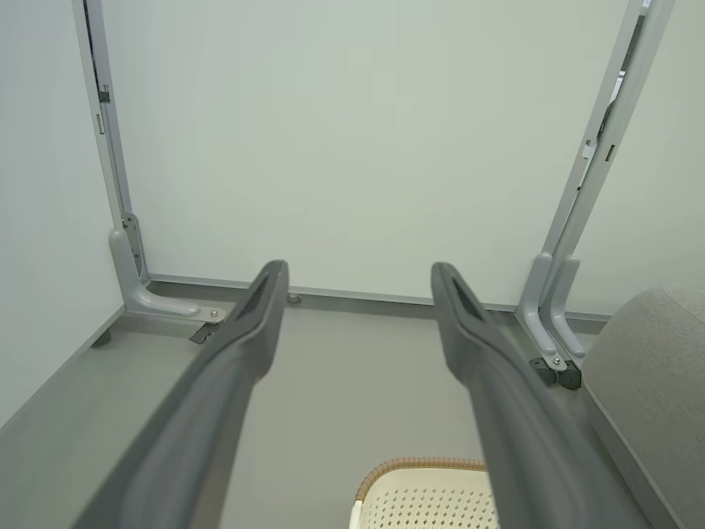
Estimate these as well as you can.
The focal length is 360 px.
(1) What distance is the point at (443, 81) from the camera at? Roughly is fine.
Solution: Roughly 0.67 m
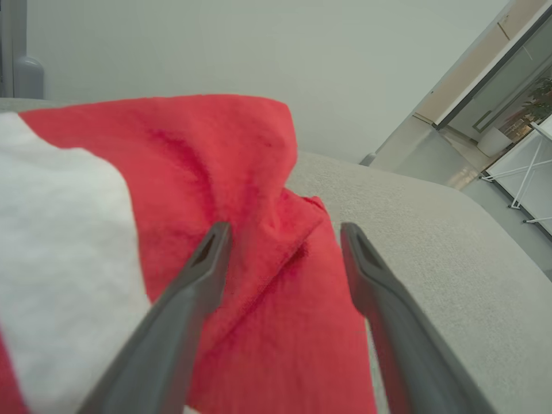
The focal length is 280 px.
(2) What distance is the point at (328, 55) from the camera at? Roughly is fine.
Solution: Roughly 0.65 m
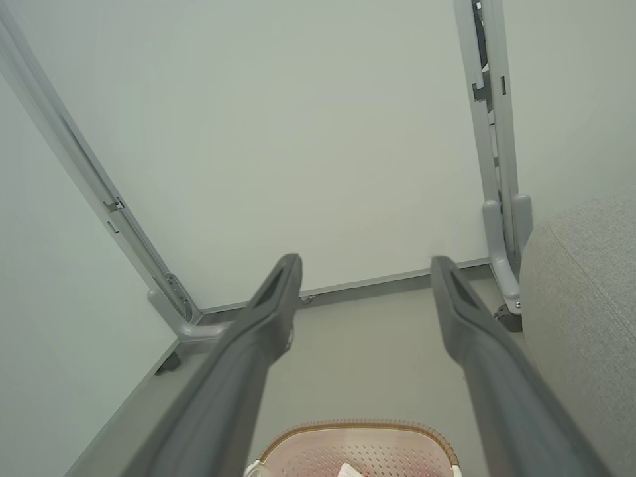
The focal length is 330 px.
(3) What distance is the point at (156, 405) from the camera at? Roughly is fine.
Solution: Roughly 0.92 m
